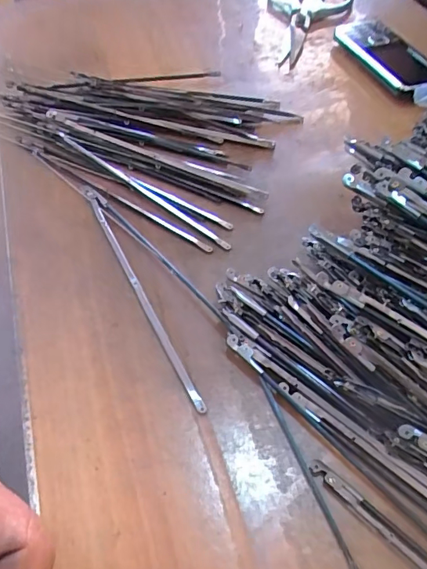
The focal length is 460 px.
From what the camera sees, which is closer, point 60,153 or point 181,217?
point 181,217

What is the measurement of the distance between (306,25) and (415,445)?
18.17 inches

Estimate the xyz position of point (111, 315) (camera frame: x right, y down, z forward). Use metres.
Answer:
(-0.061, 0.019, 0.278)

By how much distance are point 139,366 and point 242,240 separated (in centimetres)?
11.3

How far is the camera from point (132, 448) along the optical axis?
231 millimetres

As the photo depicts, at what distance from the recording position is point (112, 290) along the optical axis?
0.290 meters

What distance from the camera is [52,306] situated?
0.930 ft

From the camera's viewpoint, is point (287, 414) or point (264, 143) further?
point (264, 143)

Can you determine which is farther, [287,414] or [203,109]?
[203,109]

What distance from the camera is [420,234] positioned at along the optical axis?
24.2 cm

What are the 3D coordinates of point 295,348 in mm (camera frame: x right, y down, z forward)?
(45, 36, 255)

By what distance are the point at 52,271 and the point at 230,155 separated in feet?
0.540

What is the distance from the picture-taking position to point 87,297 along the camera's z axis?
0.288 m

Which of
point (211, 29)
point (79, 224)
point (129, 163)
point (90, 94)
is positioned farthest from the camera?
point (211, 29)

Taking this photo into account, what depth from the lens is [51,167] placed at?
35.9cm

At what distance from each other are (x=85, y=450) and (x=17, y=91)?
12.37 inches

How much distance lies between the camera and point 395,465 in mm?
220

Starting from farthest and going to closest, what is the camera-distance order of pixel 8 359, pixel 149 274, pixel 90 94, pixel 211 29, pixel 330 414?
1. pixel 211 29
2. pixel 90 94
3. pixel 149 274
4. pixel 8 359
5. pixel 330 414

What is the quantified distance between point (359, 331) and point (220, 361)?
79mm

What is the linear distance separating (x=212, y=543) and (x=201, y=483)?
2.6cm

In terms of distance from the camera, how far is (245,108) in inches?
15.73

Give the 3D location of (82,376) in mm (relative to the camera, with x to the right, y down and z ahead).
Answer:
(-72, 51, 255)

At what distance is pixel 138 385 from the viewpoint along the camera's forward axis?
252 millimetres
